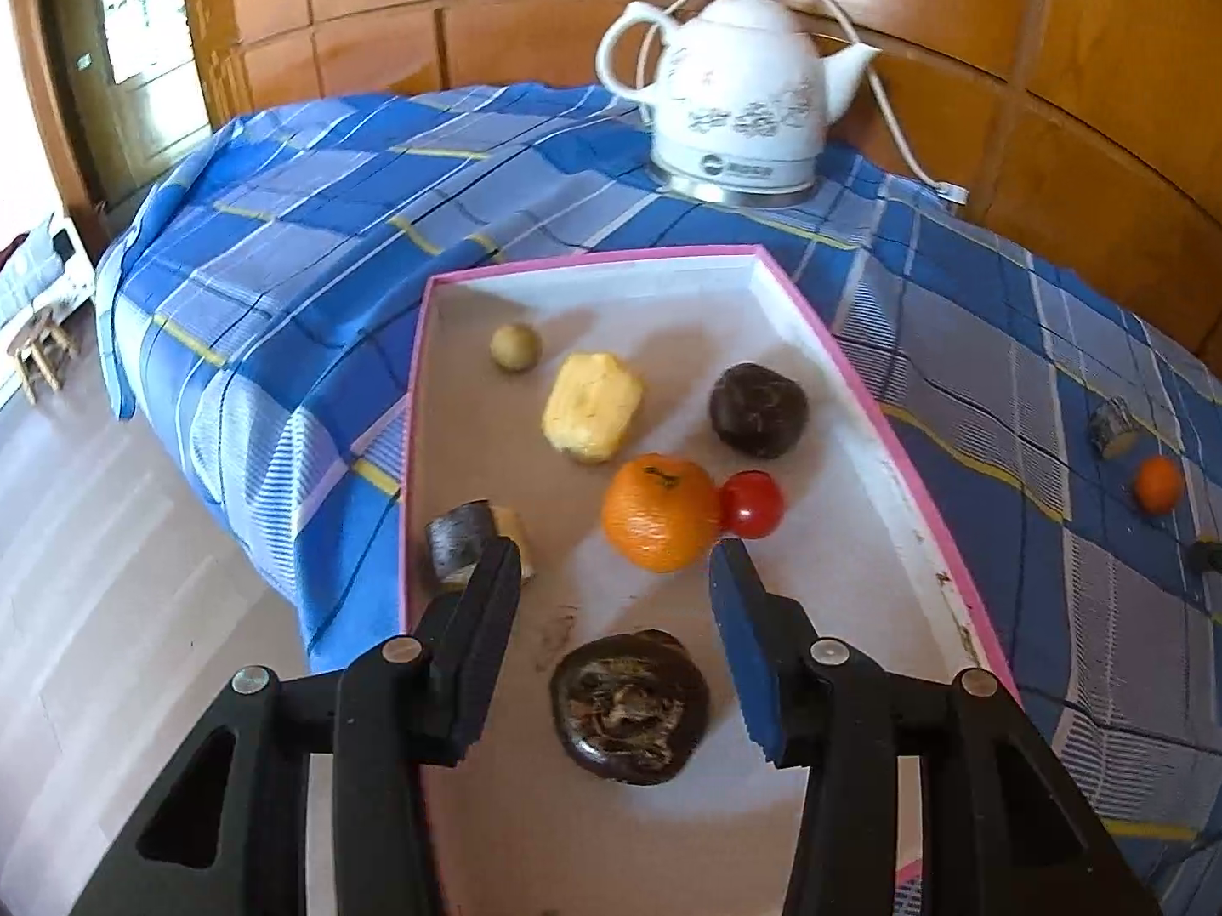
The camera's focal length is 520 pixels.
Can I get the width of the yellow chunk seen at (591,406)? No need to be exact. Tell me briefly.
=> The yellow chunk seen at (591,406): about 4 centimeters.
How much distance separates the camera from the white kettle seen at (741,99)? No need to be exact. Tell me briefly.
=> Close to 33 centimeters.
Identify the one closer to the camera: the small tan ball seen at (515,348) or the red tomato seen at (751,505). Answer in a sentence.
=> The red tomato is in front.
depth from camera for the dark round fruit seen at (756,408)
No need to be exact. Tell me briefly.
=> Roughly 20 centimeters from the viewpoint.
Which has more distance from the camera: the dark wrinkled fruit seen at (630,709) or the pink-rimmed tray seen at (844,514)? Answer in a sentence.
=> The pink-rimmed tray lies farther out.
